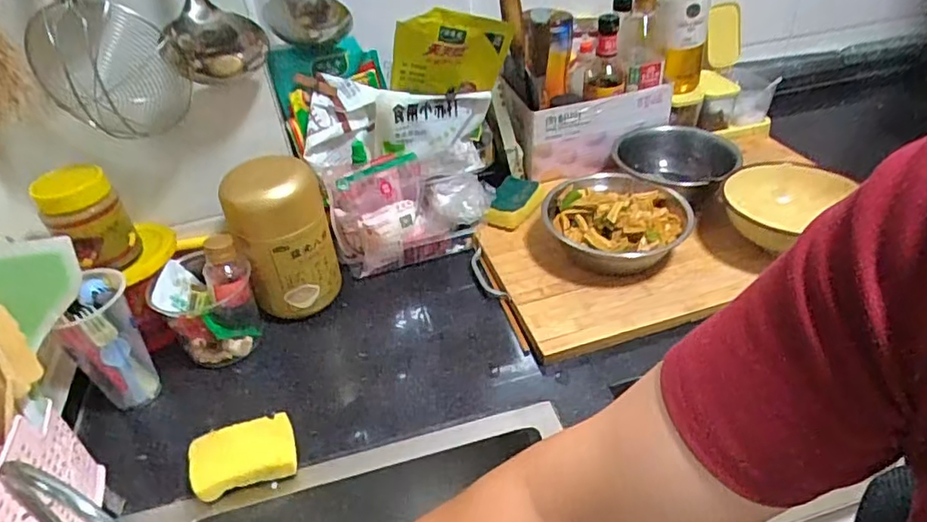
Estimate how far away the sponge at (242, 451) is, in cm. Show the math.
Endpoints: (188, 474), (295, 439)
Real size ≈ 11.3 cm
Size in pixels = √((295 − 188)² + (474 − 439)²) = 113 px
Focal length ≈ 580 px
Distance = focal length × real size ÷ size in pixels = 580 × 11.3 ÷ 113 = 58.0 cm
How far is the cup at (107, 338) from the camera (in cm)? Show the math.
Endpoints: (83, 271), (131, 408)
Real size ≈ 15.8 cm
Size in pixels = √((131 − 83)² + (408 − 271)²) = 145 px
Distance = focal length × real size ÷ size in pixels = 580 × 15.8 ÷ 145 = 63.2 cm
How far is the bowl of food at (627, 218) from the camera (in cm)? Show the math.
Endpoints: (541, 219), (695, 219)
Real size ≈ 20.7 cm
Size in pixels = 695 − 541 = 154 px
Distance = focal length × real size ÷ size in pixels = 580 × 20.7 ÷ 154 = 78.0 cm
